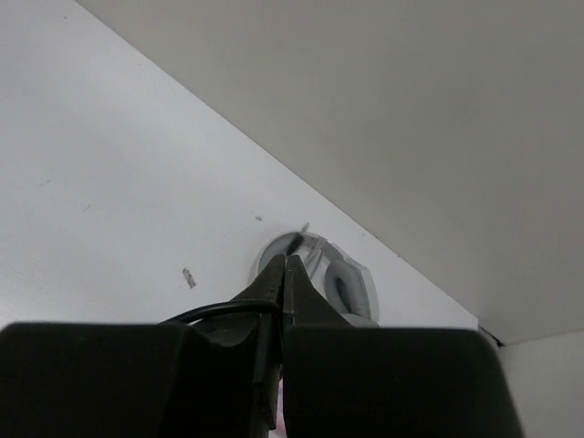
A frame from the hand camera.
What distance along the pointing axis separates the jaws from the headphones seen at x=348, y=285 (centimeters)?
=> 20.0 centimeters
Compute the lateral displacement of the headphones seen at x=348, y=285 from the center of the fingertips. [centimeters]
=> Right: 8.0 centimeters
